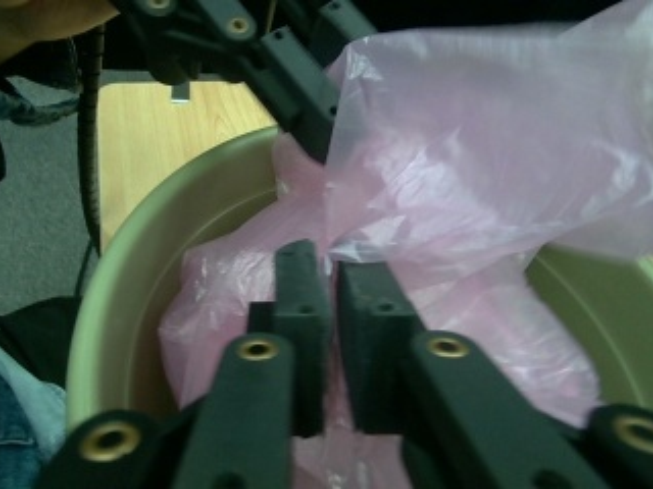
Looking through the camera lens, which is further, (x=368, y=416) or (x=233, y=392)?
(x=368, y=416)

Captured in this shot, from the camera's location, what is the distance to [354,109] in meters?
0.117

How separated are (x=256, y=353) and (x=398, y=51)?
0.295 feet

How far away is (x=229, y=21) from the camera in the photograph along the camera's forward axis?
0.131 m

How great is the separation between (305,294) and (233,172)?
11.5 centimetres

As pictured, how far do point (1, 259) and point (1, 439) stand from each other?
36.01 inches

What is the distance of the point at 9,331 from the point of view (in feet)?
1.185

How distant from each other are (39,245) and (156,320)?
3.579 feet

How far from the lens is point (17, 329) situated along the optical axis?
367mm

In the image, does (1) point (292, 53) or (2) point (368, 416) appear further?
(1) point (292, 53)

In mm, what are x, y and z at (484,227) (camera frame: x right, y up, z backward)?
(38, 4, -111)

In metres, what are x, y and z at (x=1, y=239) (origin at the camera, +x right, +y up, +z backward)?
(-0.808, 0.013, -1.026)

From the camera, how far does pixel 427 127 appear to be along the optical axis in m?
0.113

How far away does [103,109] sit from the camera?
18.27 inches

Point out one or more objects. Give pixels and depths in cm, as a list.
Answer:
- bucket wall (164, 253): 16.3 cm

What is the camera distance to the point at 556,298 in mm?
216

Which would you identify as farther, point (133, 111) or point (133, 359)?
point (133, 111)

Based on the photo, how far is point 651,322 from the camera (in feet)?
0.601
